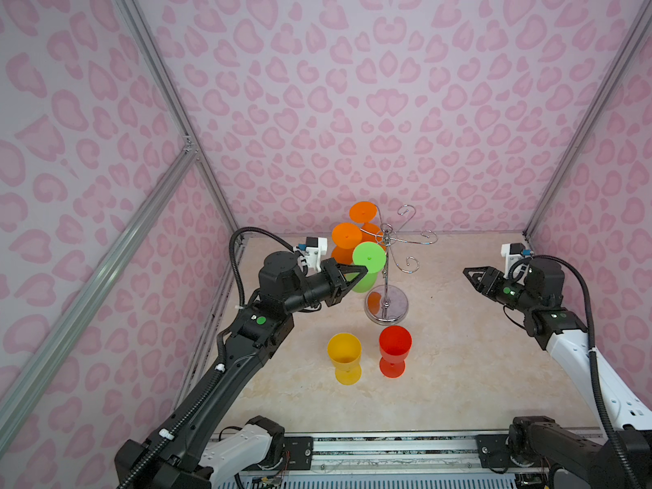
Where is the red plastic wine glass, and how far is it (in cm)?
(395, 342), 76.4 cm
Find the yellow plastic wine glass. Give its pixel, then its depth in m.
(343, 349), 0.804 m
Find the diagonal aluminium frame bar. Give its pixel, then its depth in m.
(128, 243), 0.672 m
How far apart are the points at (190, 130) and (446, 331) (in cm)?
98.7
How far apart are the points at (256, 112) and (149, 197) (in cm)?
37.6
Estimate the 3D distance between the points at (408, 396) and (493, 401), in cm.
23.1
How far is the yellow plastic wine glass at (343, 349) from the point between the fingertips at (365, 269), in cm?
25.9
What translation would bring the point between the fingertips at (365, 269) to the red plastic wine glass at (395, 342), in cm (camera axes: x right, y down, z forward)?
7.4, 18.7, 9.4
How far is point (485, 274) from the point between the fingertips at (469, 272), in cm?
7.1
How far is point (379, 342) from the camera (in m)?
0.765
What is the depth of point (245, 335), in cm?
49.9
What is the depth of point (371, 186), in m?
1.100
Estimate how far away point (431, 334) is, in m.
0.953
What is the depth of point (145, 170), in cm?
77.4
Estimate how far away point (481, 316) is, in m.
1.001
